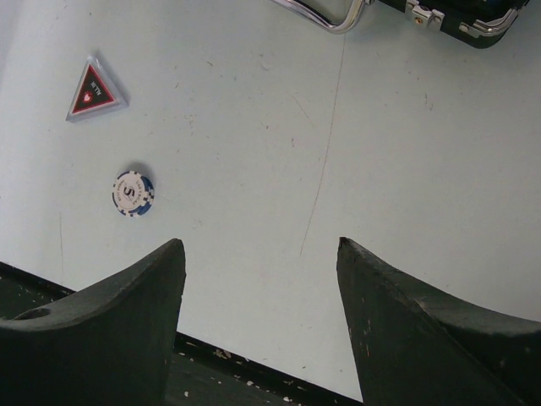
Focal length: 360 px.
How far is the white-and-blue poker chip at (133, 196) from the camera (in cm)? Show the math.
Actual span ~ 4.2 cm
Edge pixels: (133, 171), (133, 216)
Span in pixels = 216 - 171 = 45 px
Distance = focal length * actual span / span in pixels = 360 * 4.2 / 45 = 33.6 cm
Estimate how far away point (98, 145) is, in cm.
36.7
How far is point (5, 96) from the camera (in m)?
0.416
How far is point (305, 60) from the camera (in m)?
0.303
